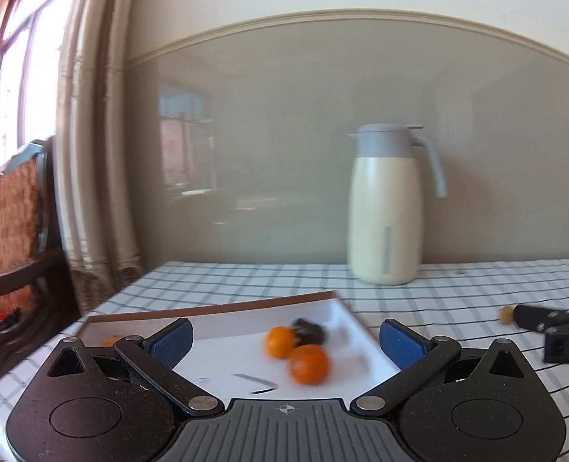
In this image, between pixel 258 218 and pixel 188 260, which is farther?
pixel 188 260

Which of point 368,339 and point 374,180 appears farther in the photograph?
point 374,180

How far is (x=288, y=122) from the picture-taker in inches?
22.86

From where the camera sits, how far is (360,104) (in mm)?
544

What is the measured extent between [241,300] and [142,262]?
41.4cm

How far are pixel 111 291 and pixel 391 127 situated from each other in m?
0.707

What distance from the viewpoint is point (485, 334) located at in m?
0.292

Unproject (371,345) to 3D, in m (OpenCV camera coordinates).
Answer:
(0.087, 0.114, 0.260)

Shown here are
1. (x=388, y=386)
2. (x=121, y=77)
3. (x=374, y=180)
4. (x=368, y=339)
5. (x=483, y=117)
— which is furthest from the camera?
(x=121, y=77)

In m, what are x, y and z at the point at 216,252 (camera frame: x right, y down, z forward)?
(-0.162, 0.051, 0.670)

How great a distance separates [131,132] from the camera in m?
0.653

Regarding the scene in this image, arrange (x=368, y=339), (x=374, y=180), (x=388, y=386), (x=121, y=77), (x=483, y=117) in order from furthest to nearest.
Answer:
(x=121, y=77) → (x=483, y=117) → (x=374, y=180) → (x=368, y=339) → (x=388, y=386)

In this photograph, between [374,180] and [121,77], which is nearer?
[374,180]

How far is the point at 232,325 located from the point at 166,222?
1.433 ft

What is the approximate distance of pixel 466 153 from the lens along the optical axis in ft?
1.689

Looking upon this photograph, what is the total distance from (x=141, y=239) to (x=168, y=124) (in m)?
0.310

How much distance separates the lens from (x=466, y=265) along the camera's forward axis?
524 mm

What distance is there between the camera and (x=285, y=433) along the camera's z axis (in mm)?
48

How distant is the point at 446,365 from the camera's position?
2.81 inches

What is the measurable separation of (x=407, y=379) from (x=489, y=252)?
2.137 feet

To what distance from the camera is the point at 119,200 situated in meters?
0.609

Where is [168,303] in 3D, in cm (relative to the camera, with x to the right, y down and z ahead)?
(-19.8, 12.1, 44.7)

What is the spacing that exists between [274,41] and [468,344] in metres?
0.677
